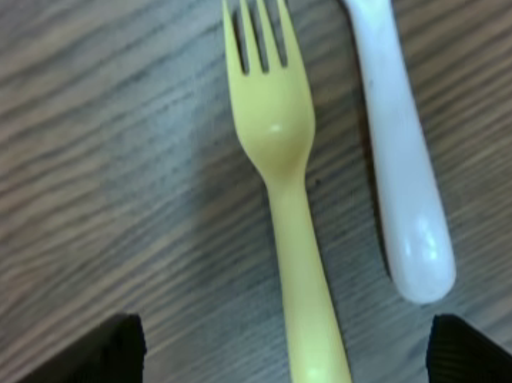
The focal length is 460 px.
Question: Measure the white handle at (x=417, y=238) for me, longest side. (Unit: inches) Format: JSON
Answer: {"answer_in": 4.0}

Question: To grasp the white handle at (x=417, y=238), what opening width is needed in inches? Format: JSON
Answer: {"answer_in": 0.7}

